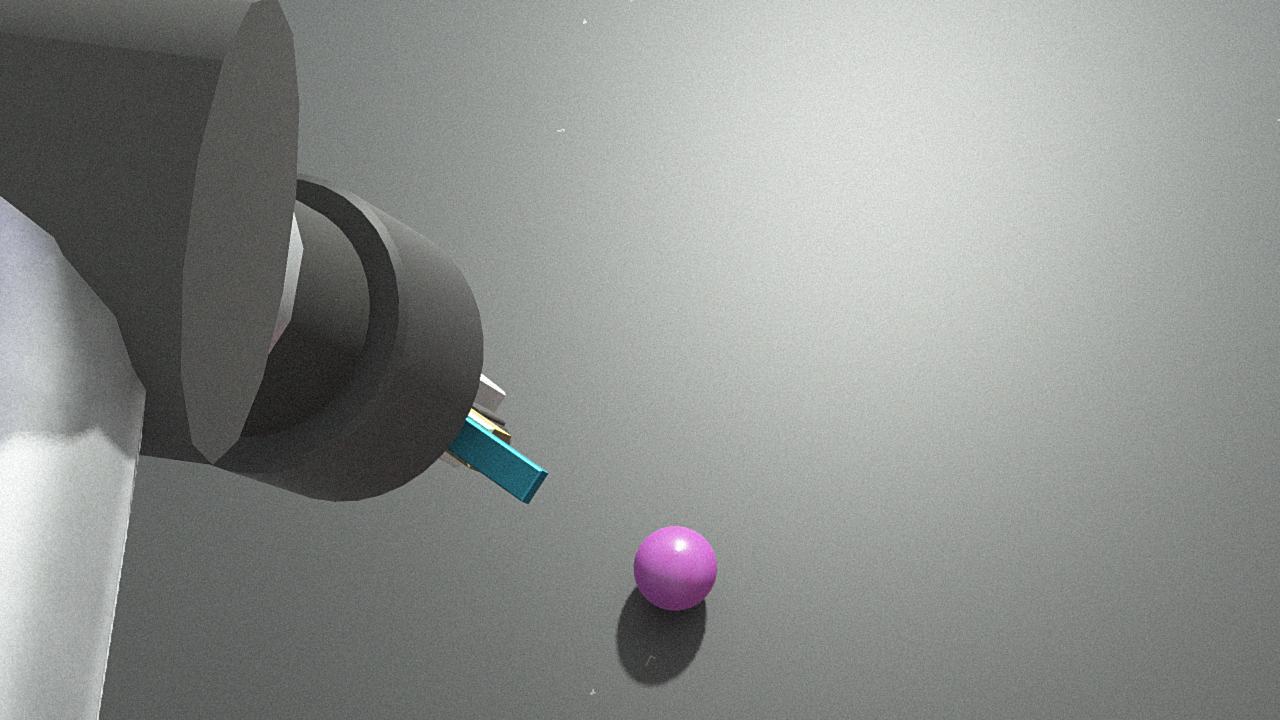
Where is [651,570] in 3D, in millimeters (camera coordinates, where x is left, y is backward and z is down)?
(-4, -875, 70)

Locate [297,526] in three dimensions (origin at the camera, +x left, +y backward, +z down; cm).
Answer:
(11.9, -90.9, 5.8)

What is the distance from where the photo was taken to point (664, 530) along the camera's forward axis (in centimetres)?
88.3

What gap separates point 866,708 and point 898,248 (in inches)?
7.02

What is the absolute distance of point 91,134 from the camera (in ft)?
1.660

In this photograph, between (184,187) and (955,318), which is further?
(955,318)

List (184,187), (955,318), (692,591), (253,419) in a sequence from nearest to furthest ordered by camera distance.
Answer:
(184,187) < (253,419) < (692,591) < (955,318)

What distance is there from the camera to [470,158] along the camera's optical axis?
0.976m

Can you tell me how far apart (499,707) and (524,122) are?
23.1cm

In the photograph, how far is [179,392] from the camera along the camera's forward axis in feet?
1.698

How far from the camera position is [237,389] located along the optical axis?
0.566 m

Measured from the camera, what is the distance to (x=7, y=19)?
1.706 feet

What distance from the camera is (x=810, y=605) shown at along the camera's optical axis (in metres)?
0.896

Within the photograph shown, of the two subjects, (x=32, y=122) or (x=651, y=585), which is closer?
(x=32, y=122)

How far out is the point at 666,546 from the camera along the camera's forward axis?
0.875 m

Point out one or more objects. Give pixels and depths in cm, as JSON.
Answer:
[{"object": "ball", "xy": [675, 568], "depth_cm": 87.2}]

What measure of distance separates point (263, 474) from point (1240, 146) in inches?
18.09

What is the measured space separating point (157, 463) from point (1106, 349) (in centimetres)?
34.0
